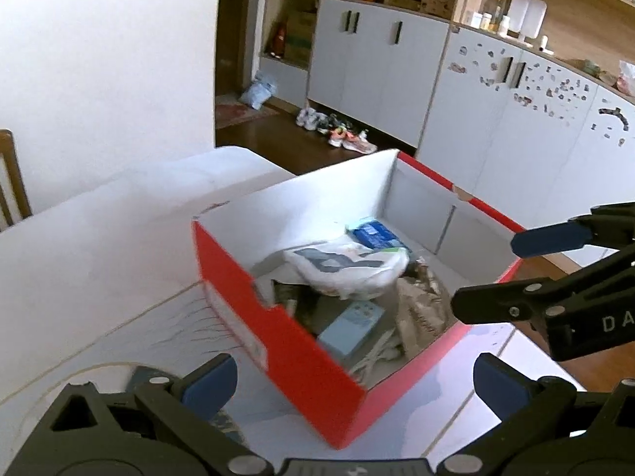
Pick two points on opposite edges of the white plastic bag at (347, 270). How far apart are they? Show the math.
Physical size ≈ 10.4 cm
Opposite edges: (289, 262), (398, 277)
Size in the image = sqrt((398 - 289)^2 + (277 - 262)^2) = 110 px
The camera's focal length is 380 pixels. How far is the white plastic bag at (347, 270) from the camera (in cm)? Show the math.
Depth = focal length * physical size / size in the image = 380 * 10.4 / 110 = 35.9 cm
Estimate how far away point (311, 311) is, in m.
0.35
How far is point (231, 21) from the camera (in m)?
2.27
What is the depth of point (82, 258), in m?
0.39
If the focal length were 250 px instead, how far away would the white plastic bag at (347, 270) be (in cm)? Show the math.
Depth = focal length * physical size / size in the image = 250 * 10.4 / 110 = 23.6 cm
